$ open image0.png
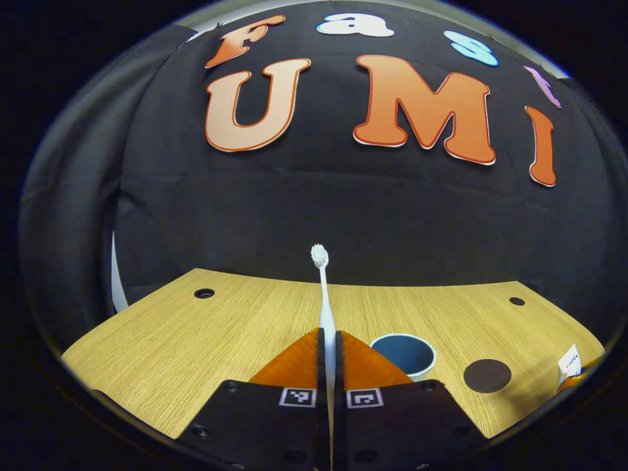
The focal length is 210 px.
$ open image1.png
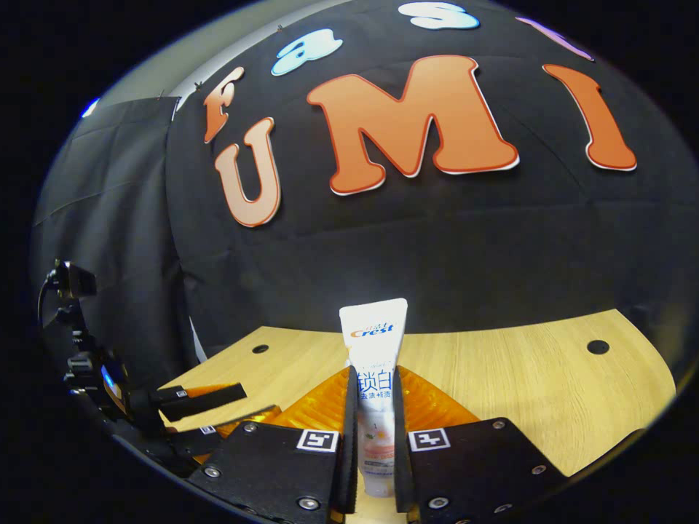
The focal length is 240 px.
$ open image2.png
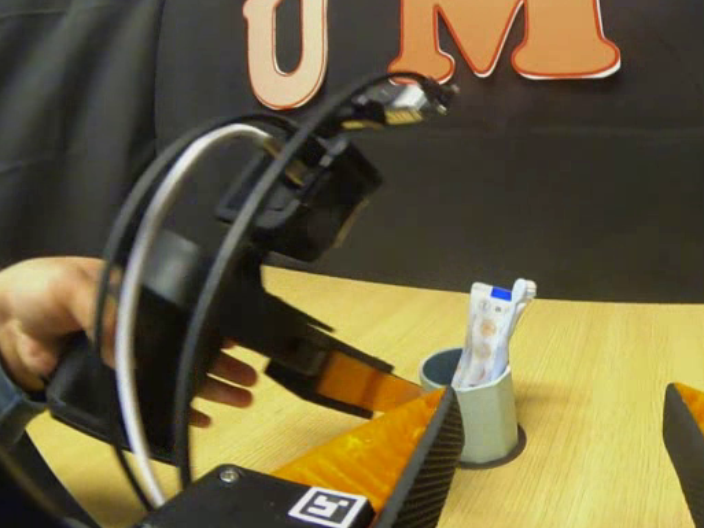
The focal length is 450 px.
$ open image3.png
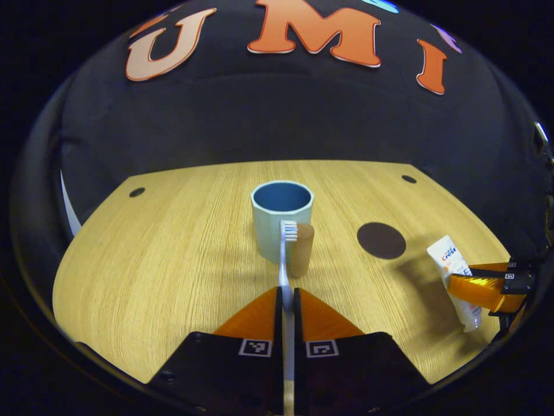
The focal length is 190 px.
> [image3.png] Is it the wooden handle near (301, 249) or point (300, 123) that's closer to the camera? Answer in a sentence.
Comparing how far the wooden handle near (301, 249) and point (300, 123) are from the camera, the nearer is the wooden handle near (301, 249).
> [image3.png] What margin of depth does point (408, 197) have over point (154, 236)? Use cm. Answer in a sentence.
The camera's distance to point (408, 197) is greater than its distance to point (154, 236) by 12.3 cm.
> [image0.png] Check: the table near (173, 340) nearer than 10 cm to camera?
no
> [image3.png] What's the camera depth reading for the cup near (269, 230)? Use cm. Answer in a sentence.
The cup near (269, 230) lies at roughly 24.5 cm from the camera.
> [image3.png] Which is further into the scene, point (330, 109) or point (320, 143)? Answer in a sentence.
Looking at point (330, 109) and point (320, 143), the one further back is point (320, 143).
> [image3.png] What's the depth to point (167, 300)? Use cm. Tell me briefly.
The depth of point (167, 300) is 21.9 cm.
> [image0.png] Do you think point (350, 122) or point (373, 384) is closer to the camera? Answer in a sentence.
Between point (350, 122) and point (373, 384), the one more in the foreground is point (373, 384).
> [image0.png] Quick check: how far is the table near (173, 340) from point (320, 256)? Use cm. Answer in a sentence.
The vector from the table near (173, 340) to point (320, 256) has a length of 34.5 cm.
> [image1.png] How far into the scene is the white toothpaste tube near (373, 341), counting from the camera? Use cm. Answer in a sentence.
Along the camera's viewing axis, the white toothpaste tube near (373, 341) is 13.9 cm out.
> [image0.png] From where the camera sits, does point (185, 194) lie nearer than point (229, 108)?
no
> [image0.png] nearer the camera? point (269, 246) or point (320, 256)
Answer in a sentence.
Between point (269, 246) and point (320, 256), the one closer to the camera is point (320, 256).
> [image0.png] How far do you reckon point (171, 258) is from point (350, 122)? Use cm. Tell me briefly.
Point (171, 258) and point (350, 122) sit about 70.9 cm from each other.
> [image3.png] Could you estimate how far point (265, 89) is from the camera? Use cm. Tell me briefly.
The image puts point (265, 89) at a depth of 39.9 cm.
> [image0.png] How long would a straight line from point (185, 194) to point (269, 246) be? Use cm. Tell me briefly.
Point (185, 194) and point (269, 246) are 31.3 cm apart.
